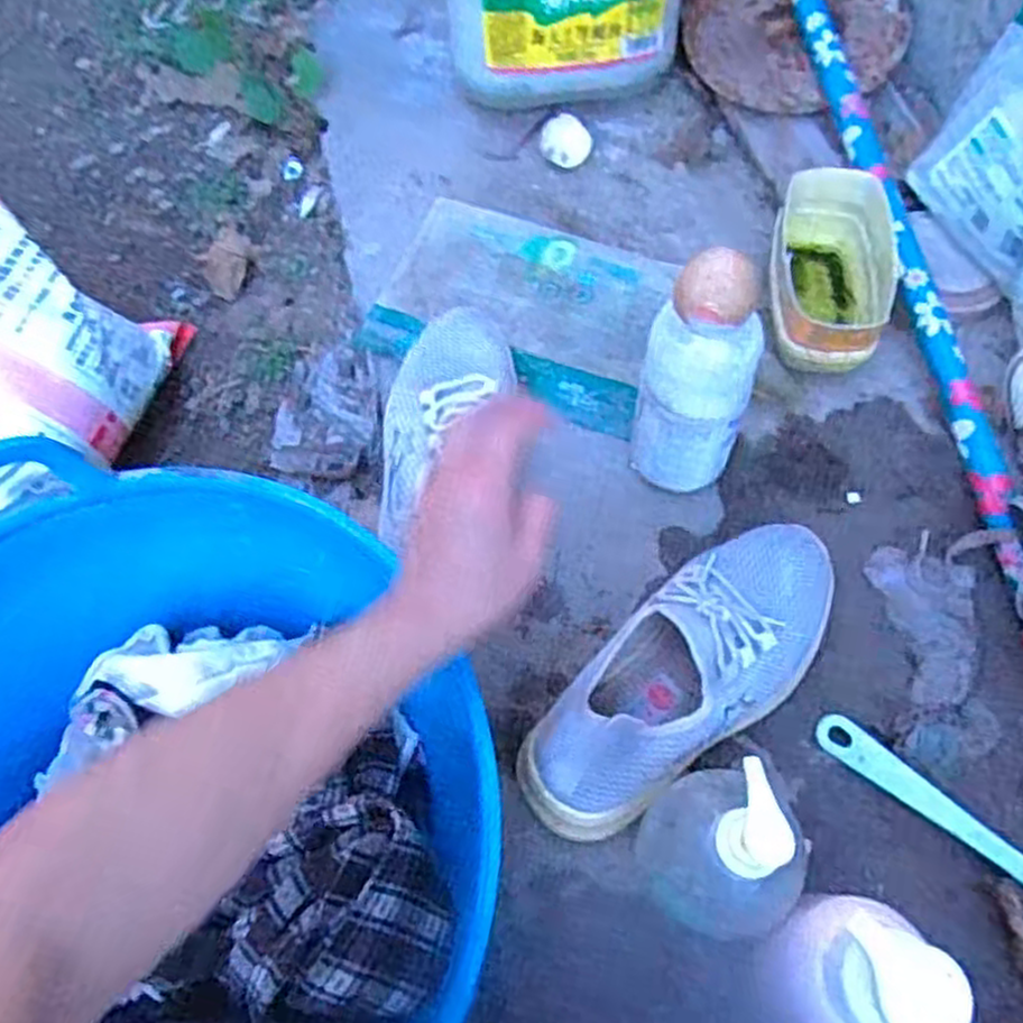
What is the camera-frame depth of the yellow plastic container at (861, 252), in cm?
62.7
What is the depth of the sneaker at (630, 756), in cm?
49.2
